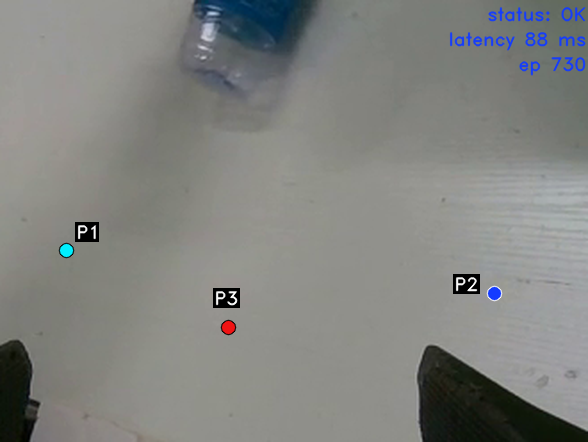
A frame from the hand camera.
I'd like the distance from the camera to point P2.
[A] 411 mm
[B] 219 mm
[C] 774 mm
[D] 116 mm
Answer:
[A] 411 mm
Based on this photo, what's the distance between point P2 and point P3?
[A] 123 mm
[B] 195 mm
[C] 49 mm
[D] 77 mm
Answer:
[B] 195 mm
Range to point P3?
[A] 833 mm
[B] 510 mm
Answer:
[B] 510 mm
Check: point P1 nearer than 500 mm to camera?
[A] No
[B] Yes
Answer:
[A] No
